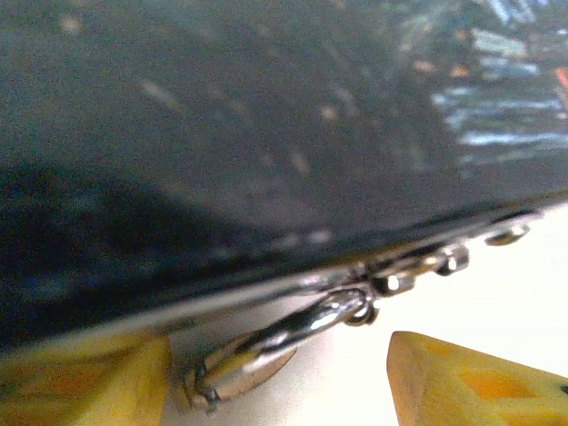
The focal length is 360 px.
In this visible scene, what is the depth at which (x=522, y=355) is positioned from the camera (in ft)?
0.577

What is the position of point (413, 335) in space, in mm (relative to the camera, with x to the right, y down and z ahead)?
(31, 29, 86)

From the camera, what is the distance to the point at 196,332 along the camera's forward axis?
0.357 feet

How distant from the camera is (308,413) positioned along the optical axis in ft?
0.385

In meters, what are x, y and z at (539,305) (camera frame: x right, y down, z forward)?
(0.139, 0.051, 0.195)

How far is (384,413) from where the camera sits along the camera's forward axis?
0.429ft

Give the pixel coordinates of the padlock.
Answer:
(242, 364)

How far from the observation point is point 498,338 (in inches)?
6.76

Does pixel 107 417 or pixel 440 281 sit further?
pixel 440 281

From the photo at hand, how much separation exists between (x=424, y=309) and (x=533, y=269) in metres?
0.093

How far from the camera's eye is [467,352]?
0.254 feet

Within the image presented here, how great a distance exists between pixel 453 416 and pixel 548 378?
2.1 centimetres

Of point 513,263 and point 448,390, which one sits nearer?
point 448,390

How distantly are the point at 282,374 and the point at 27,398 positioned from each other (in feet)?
0.249

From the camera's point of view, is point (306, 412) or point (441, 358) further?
point (306, 412)

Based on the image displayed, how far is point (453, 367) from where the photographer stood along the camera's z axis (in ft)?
0.232

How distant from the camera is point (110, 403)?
0.061 m

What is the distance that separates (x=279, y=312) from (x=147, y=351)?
0.177ft
